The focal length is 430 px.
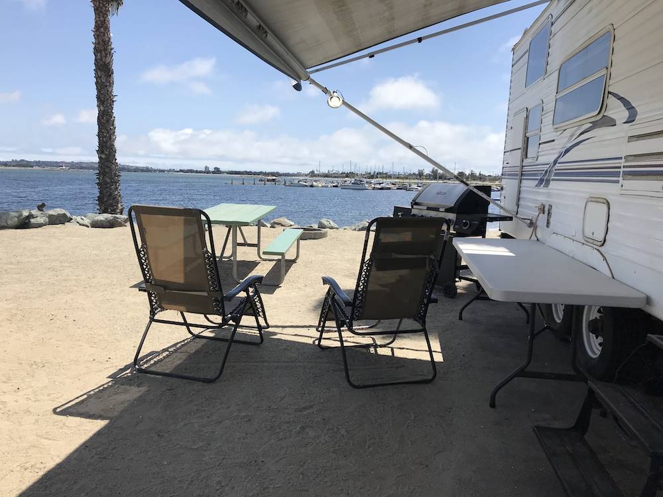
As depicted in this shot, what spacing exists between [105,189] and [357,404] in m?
10.7

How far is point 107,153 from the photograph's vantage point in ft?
36.1

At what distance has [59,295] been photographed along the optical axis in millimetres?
4211

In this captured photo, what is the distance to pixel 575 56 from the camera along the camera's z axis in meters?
3.37

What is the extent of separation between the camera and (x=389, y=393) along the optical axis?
8.77ft

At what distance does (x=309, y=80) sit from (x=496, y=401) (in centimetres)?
378

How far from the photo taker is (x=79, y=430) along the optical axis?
217 cm

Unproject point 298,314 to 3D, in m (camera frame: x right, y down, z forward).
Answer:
(-0.32, 0.64, 4.11)

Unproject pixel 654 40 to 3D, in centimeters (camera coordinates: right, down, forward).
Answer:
(169, -109, 222)

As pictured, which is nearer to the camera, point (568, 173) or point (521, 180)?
point (568, 173)

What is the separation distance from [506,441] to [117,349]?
105 inches

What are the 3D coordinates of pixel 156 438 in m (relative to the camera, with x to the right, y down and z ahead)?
(-0.88, 0.96, 2.14)

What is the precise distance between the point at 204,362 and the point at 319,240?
5.44 metres

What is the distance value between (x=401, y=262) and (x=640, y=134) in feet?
4.89

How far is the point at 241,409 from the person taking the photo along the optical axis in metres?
2.43

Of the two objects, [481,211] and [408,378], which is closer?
[408,378]

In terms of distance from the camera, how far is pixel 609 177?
262cm

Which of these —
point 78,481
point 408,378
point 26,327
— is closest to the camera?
point 78,481

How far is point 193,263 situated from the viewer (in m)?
2.72

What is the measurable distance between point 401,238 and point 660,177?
1345mm

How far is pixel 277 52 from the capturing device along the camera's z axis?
4000 millimetres

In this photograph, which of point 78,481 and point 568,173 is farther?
point 568,173

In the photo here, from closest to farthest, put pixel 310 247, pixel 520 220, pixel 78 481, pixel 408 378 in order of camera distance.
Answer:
pixel 78 481 → pixel 408 378 → pixel 520 220 → pixel 310 247
